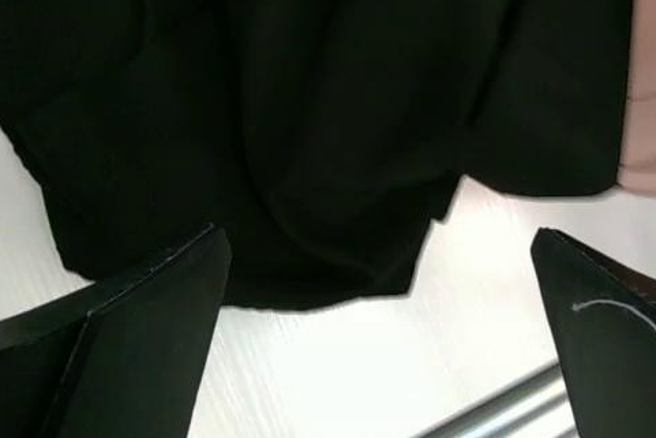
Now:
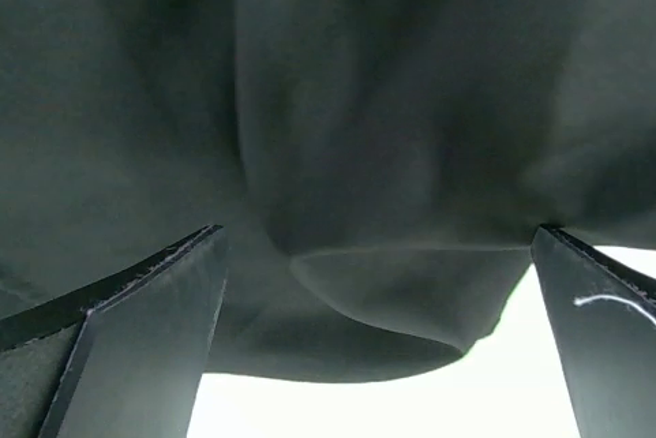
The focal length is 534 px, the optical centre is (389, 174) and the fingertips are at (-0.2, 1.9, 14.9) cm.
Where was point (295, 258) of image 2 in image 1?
[274, 193]
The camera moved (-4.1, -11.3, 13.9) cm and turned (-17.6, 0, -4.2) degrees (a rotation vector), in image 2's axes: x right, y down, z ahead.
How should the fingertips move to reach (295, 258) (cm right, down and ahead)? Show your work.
In image 1: (274, 193)
Lens distortion: small
With the camera's turn undone = (274, 193) rotated by (17.6, 0, 4.2) degrees = (274, 16)
Parallax in y = 16 - 258 = -242 px
Pixels from centre = 16 - 174 = -158 px
Depth = (focal length × move down - pixels from centre × move ahead) / parallax = (534 × (-11.3) - (-158) × 13.9) / (-242) = (-6034.2 - (-2196.2)) / (-242) = -3838 / (-242) = 15.9 cm
Right of the camera = (x - centre x) × depth / focal length = (295 - 389) × 15.9 / 534 = -2.8 cm
Down from the camera = (y - centre y) × depth / focal length = (258 - 174) × 15.9 / 534 = 2.5 cm
Offset = (right, down, depth) - fingertips = (-2.8, 2.5, 15.9) - (-0.2, 1.9, 14.9) = (-2.6, 0.6, 1.0) cm
Between the fingers? maybe
